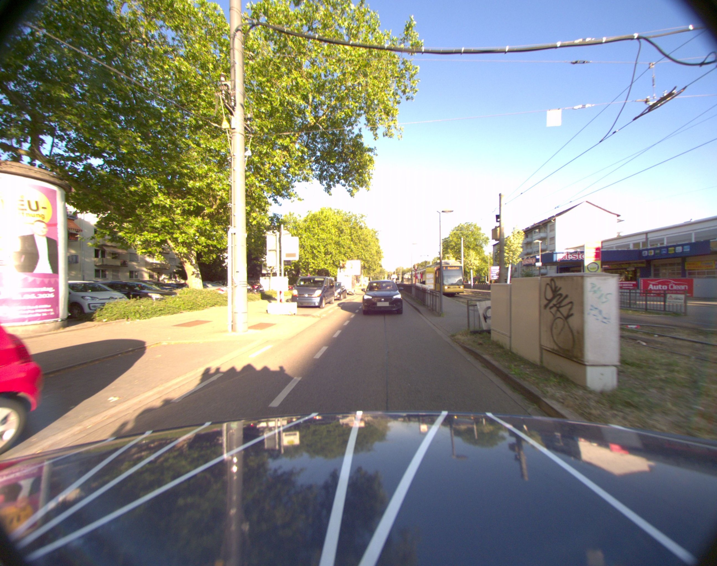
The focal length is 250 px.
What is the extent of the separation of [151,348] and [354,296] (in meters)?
23.0

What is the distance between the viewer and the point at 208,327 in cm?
871

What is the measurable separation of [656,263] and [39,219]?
58.0 metres

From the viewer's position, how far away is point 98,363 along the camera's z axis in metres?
4.92

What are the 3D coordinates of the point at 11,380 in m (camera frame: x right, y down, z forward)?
(-3.27, 0.89, 2.36)

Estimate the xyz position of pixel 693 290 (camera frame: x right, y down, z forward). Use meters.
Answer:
(36.98, 0.56, 27.92)

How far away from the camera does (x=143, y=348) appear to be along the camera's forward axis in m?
5.98

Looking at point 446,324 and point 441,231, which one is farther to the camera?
point 441,231

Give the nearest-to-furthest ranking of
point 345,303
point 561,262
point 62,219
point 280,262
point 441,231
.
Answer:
point 62,219
point 441,231
point 280,262
point 345,303
point 561,262

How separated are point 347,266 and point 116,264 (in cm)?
3344

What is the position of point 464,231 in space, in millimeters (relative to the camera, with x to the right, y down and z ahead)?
(25757, -13378, 62001)

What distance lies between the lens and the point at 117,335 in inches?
280

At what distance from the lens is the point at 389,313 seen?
12.7 metres

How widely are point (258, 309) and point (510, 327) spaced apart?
12.3 meters

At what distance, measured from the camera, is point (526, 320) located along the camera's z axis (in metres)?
4.18

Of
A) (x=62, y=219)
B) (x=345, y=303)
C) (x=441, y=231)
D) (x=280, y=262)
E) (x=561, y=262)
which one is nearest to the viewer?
(x=62, y=219)

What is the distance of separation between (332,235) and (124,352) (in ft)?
122

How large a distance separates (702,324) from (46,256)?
19.8m

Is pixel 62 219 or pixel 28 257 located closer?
pixel 28 257

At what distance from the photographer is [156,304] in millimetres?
10675

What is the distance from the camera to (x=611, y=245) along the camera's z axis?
42888mm

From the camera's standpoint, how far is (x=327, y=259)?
3985 centimetres

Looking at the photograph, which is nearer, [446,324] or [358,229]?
[446,324]
